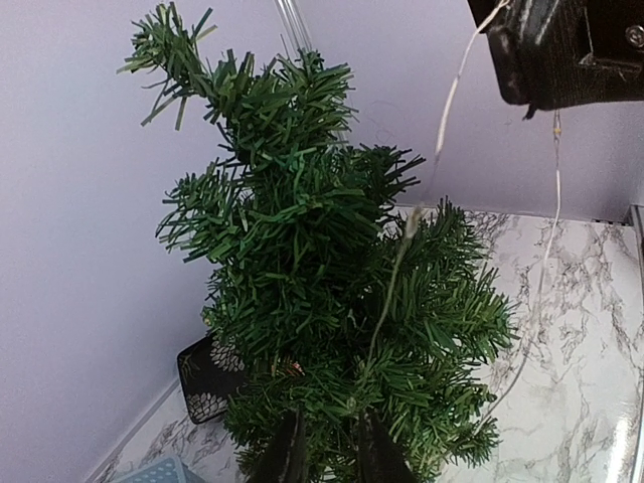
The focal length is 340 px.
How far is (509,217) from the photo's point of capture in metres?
0.637

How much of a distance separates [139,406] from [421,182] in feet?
2.685

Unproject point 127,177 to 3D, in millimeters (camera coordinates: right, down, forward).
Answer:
(-341, -120, 499)

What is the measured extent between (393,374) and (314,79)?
6.08 inches

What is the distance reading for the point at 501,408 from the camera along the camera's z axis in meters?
0.354

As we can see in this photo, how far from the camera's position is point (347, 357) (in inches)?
6.82

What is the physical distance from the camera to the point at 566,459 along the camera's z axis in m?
0.267

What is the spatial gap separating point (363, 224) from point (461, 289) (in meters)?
0.083

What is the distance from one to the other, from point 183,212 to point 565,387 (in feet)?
1.498

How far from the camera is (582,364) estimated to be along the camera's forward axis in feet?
1.133

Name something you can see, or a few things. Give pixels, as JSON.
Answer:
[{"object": "thin wire", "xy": [440, 141]}]

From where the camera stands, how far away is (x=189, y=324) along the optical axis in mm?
623

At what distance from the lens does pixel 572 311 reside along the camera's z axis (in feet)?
1.359

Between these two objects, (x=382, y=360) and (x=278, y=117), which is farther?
(x=382, y=360)

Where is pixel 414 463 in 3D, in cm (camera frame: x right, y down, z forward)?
(5.0, 12.6, 16.8)

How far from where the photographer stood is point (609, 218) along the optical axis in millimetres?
565

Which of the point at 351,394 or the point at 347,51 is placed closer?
the point at 351,394

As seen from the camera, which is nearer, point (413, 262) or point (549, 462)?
point (413, 262)
